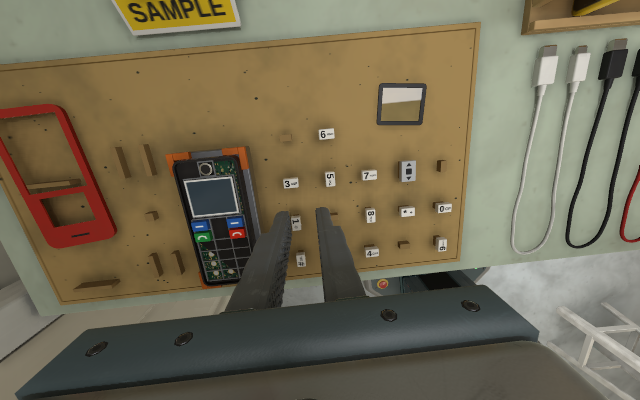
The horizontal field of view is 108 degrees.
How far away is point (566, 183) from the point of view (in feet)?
0.842

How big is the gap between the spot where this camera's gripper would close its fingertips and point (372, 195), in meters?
0.083

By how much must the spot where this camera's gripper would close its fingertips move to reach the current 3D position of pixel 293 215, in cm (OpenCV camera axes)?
(-1.3, -0.3, 3.7)

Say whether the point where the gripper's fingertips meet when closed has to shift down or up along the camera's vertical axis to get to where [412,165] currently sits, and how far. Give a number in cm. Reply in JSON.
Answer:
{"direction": "up", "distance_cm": 5.2}

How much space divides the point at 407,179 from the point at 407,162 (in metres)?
0.017

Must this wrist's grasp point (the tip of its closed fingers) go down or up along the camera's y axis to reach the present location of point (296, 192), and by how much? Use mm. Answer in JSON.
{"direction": "up", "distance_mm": 27}

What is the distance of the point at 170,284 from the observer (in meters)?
0.263

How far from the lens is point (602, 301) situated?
1413mm

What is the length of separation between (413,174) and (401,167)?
0.014 meters

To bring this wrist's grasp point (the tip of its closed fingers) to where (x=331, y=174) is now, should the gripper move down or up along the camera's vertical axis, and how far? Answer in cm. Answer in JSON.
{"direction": "up", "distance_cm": 4.4}

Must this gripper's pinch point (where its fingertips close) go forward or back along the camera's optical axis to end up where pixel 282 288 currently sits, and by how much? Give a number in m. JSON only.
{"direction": "back", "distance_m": 0.074}

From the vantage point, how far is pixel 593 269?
4.408 ft

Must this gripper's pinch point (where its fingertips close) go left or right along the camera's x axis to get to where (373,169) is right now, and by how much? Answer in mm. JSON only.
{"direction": "right", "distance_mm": 67}

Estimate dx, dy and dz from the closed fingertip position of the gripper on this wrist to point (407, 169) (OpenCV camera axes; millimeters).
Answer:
(99, -49, 17)

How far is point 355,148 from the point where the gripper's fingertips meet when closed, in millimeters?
89

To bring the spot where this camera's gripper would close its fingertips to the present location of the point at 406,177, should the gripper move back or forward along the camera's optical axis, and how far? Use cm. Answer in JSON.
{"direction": "forward", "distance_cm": 2.0}

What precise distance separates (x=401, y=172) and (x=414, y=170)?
12mm

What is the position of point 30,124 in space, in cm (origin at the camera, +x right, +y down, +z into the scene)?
(-26.1, -6.8, 21.0)

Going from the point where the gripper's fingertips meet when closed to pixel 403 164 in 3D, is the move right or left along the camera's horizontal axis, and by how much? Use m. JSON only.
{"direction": "right", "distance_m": 0.094}

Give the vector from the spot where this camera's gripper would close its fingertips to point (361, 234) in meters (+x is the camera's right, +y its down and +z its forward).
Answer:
(0.060, 0.019, 0.050)
